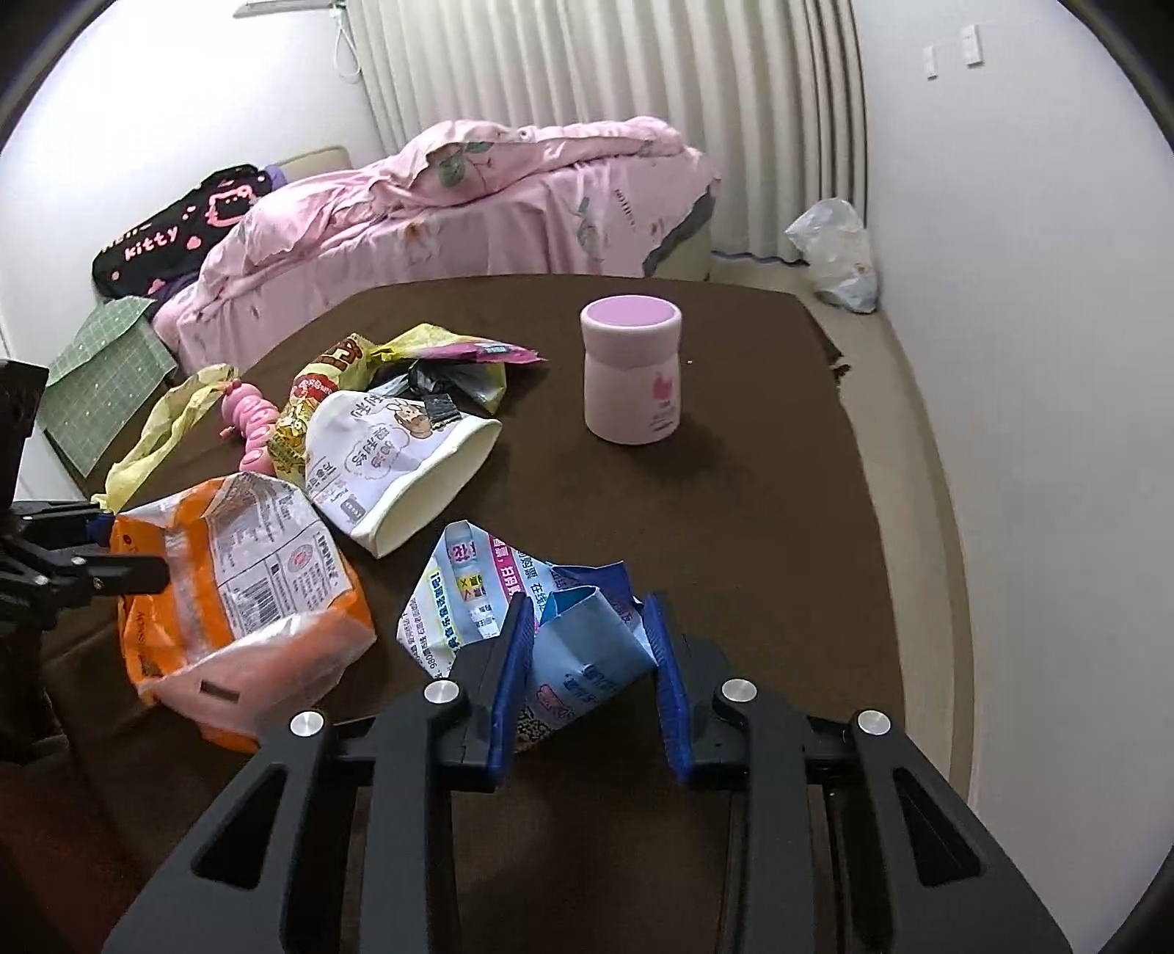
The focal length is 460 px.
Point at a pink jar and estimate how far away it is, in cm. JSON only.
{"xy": [630, 374], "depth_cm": 20.8}
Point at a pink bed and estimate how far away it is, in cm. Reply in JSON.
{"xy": [478, 197], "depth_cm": 50.6}
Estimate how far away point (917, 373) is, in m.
0.960
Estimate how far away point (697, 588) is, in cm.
16.8
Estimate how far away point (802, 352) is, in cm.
30.6
